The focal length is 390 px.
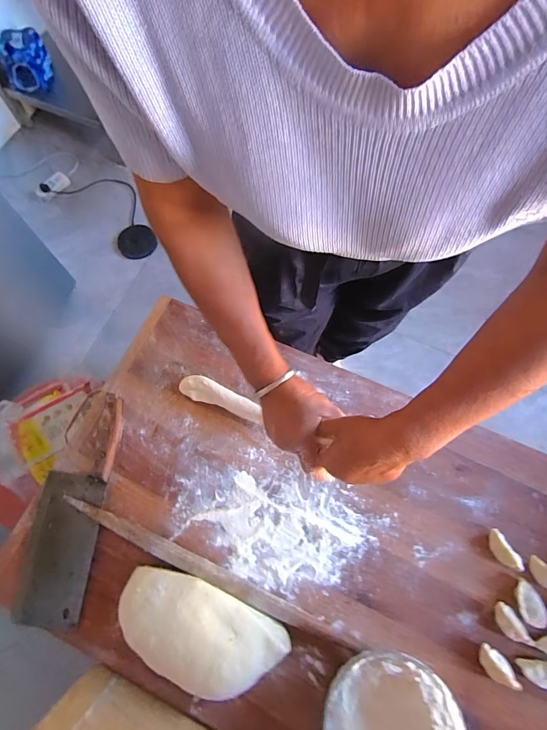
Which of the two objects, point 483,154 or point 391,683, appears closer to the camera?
point 483,154

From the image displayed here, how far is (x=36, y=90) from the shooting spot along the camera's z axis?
1409 mm

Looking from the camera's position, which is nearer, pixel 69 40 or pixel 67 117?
pixel 69 40

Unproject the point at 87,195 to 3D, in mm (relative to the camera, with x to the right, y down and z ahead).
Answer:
(-701, -641, 1455)

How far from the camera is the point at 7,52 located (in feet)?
4.298

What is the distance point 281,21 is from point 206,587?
534 millimetres

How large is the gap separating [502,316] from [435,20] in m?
0.239

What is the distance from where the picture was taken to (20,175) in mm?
1424

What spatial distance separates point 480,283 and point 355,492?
1129 millimetres

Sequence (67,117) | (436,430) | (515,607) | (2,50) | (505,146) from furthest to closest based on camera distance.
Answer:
1. (67,117)
2. (2,50)
3. (515,607)
4. (436,430)
5. (505,146)

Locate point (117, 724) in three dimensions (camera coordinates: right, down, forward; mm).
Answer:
(-173, 398, 427)

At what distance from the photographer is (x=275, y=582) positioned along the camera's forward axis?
20.01 inches

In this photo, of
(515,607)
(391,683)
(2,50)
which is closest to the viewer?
(391,683)

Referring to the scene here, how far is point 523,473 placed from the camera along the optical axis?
21.51 inches

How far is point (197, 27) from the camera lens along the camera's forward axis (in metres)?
0.191

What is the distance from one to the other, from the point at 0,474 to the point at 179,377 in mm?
373

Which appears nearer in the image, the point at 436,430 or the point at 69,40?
the point at 69,40

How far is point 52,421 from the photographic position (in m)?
0.693

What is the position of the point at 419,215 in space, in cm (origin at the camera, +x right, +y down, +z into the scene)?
(9.5, -9.7, 25.1)

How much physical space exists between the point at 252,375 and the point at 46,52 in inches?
63.76

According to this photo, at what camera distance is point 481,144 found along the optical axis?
203 millimetres

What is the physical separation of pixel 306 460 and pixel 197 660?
261mm

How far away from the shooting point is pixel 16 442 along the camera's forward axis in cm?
65.4
